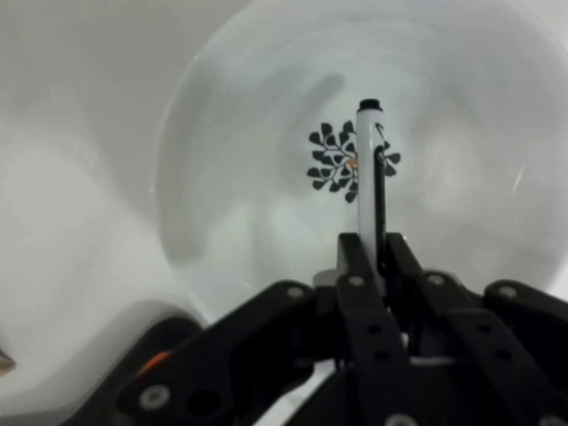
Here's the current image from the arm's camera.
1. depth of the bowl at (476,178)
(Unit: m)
approx. 0.187m
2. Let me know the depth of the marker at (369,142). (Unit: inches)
approx. 6.5in
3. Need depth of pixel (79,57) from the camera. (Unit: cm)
approx. 18.6cm
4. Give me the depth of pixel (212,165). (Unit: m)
approx. 0.200m
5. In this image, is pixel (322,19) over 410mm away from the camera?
no
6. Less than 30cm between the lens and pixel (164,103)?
yes
